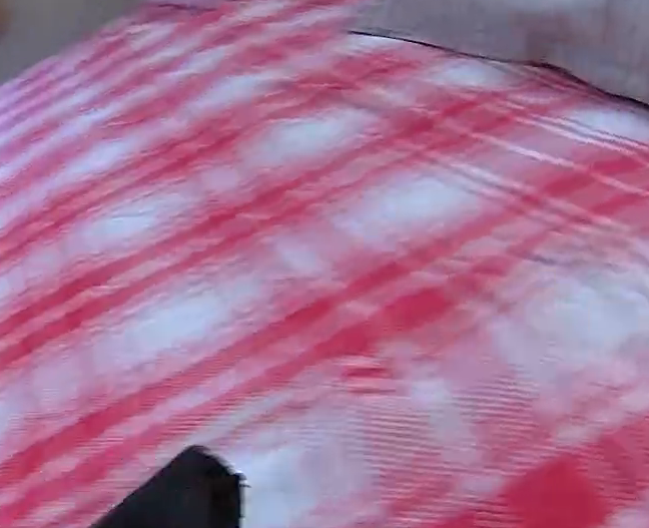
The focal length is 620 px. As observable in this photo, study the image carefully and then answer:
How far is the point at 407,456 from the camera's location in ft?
0.668

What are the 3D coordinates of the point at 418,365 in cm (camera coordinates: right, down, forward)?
(3.8, 3.9, 24.1)

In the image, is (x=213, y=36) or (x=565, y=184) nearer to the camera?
(x=565, y=184)

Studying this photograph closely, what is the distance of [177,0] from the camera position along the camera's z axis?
46.18 inches

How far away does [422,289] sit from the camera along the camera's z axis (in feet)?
0.945

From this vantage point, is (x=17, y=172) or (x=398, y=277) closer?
(x=398, y=277)

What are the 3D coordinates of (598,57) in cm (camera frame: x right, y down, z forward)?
(21.6, -17.1, 42.9)

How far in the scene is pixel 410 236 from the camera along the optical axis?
0.336m

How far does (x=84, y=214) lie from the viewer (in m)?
0.513

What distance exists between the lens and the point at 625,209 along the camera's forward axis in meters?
0.281

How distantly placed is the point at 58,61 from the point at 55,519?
120.6 cm

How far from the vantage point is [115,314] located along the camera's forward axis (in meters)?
0.379

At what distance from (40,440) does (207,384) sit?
10.5 centimetres

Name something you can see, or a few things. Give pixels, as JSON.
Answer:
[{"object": "black pants", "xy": [188, 511]}]

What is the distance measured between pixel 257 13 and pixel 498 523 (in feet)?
2.821

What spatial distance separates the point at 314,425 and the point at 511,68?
0.408 meters

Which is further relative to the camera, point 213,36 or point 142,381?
point 213,36

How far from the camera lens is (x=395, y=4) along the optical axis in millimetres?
647
